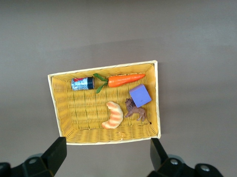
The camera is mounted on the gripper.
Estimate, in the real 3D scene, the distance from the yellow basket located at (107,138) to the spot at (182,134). Close to 313 mm.
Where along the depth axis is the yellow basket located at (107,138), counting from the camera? 565 mm from the camera.
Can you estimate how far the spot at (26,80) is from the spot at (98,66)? Just about 309 mm.
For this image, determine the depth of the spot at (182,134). Close to 599 mm.
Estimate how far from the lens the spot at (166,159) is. Somewhere near 111 mm.
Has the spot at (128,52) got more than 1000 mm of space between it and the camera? Nope
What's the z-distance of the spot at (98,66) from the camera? That's 565 mm.
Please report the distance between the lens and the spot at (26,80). 587 mm.
